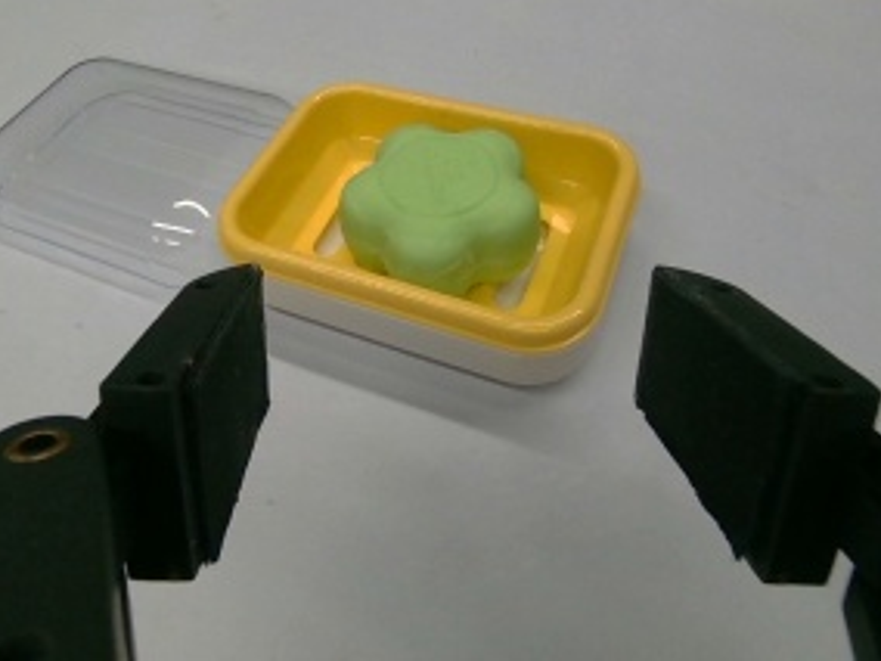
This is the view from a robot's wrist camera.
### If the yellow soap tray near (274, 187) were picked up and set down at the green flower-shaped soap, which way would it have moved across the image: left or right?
right

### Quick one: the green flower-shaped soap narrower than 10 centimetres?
yep

